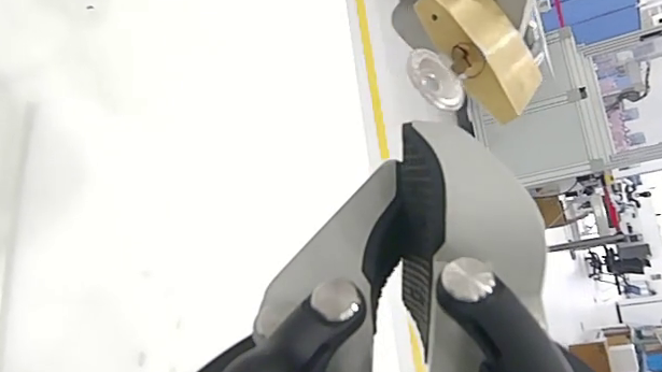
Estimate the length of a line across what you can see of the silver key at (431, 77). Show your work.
Physical size ~ 2.4 cm
Edge pixels: (410, 53), (459, 109)
Size in pixels = sqrt((459 - 410)**2 + (109 - 53)**2) = 74 px
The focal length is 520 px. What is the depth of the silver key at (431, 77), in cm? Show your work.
Distance from the camera = focal length * physical size / size in pixels = 520 * 2.4 / 74 = 16.9 cm
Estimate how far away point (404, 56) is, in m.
2.973
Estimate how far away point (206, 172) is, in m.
0.379
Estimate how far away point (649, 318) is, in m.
6.167
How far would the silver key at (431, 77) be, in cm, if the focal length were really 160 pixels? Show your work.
Distance from the camera = focal length * physical size / size in pixels = 160 * 2.4 / 74 = 5.2 cm
